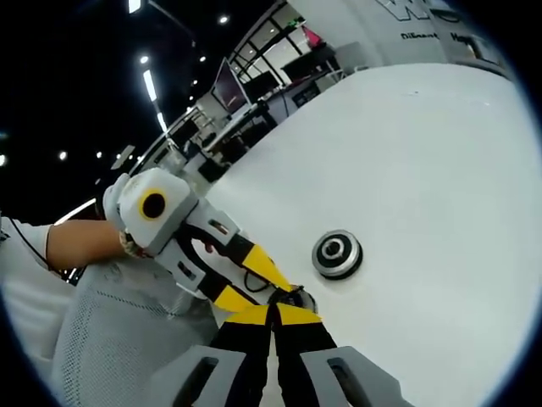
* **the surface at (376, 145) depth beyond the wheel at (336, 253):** 8.3cm
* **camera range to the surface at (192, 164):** 341.3cm
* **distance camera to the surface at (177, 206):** 14.3cm
